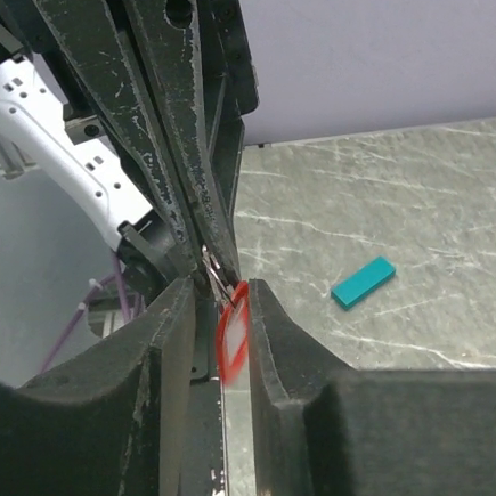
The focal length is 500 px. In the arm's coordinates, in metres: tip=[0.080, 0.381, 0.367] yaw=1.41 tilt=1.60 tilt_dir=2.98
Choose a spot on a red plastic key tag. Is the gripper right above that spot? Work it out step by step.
Red plastic key tag: pixel (234, 317)
Spot straight below the gripper: (219, 288)
Offset right in the picture ≈ 0.004 m
Offset up in the picture ≈ -0.008 m
Picture right, in the arm's axes = (cos(yaw), sin(yaw)) = (cos(1.41), sin(1.41)) = (0.160, 0.987)
Picture up, in the arm's axes = (-sin(yaw), cos(yaw)) = (-0.987, 0.160)
Move = offset right × picture right + offset up × picture up = 0.004 × (0.160, 0.987) + (-0.008) × (-0.987, 0.160) = (0.009, 0.003) m
Goal = tip + move = (0.080, 0.381) + (0.009, 0.003) = (0.089, 0.384) m
Distance to move = √(0.009² + 0.003²) = 0.009 m
Lined up (within 0.02 m)? 0.009 < 0.02, so yes
